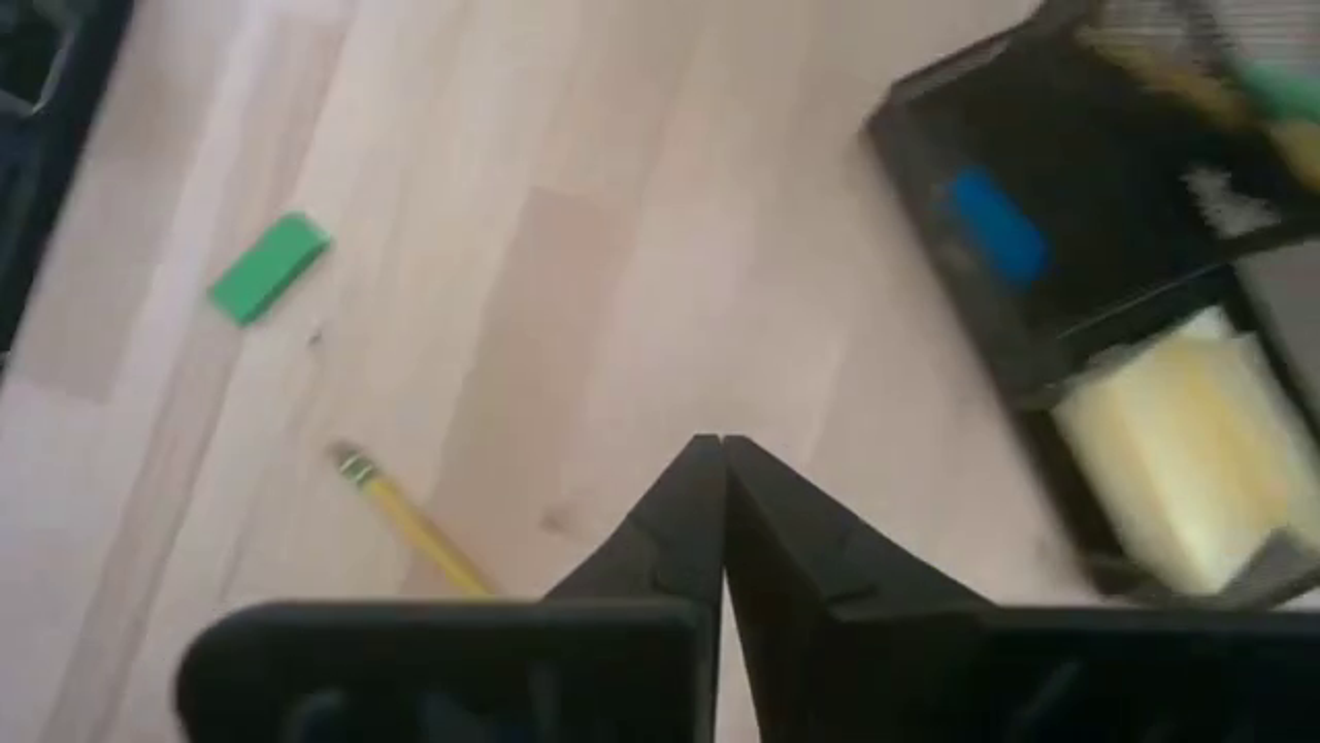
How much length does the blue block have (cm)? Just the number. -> 4.6
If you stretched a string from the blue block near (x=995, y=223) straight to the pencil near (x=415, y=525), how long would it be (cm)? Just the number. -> 24.6
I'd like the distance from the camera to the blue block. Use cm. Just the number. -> 24.0
